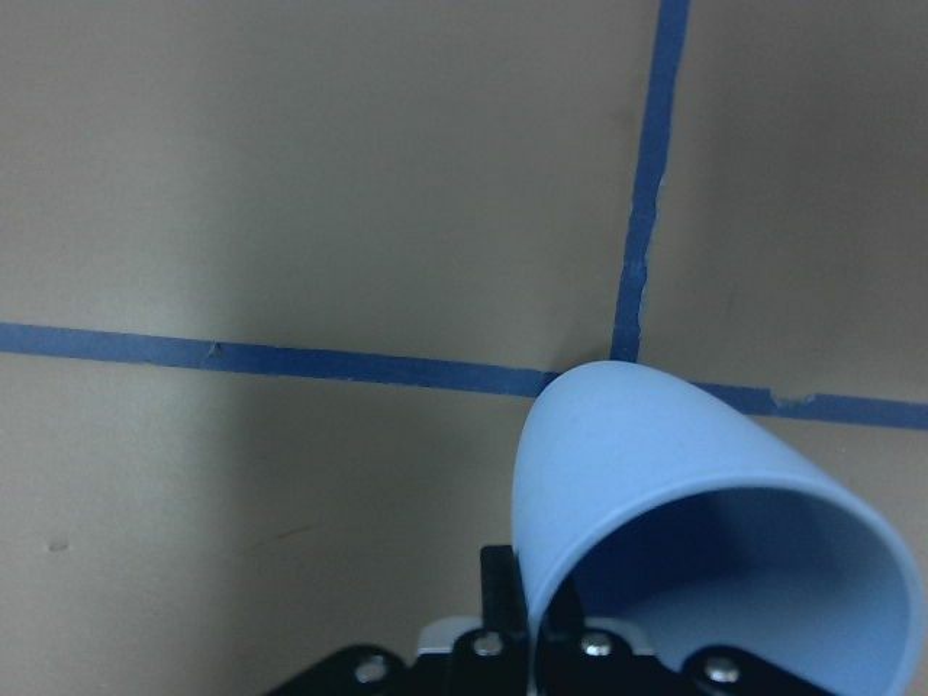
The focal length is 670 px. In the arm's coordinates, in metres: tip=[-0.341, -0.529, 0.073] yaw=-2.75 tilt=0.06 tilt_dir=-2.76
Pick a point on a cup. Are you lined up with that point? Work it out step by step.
Cup: pixel (693, 529)
Going straight down, the gripper lands at: (491, 486)
Offset right in the image ≈ 0.058 m
Offset up in the image ≈ -0.003 m
Image right, in the arm's axes = (cos(yaw), sin(yaw)) = (cos(-2.75), sin(-2.75)) = (-0.924, -0.382)
Image up, in the arm's axes = (-sin(yaw), cos(yaw)) = (0.382, -0.924)
Move = offset right × image right + offset up × image up = 0.058 × (-0.924, -0.382) + (-0.003) × (0.382, -0.924) = (-0.055, -0.019) m
Goal = tip + move = (-0.341, -0.529) + (-0.055, -0.019) = (-0.396, -0.548) m
Distance to move = √((-0.055)² + (-0.019)²) = 0.058 m
Lined up (within 0.02 m)? 0.058 ≥ 0.02, so no
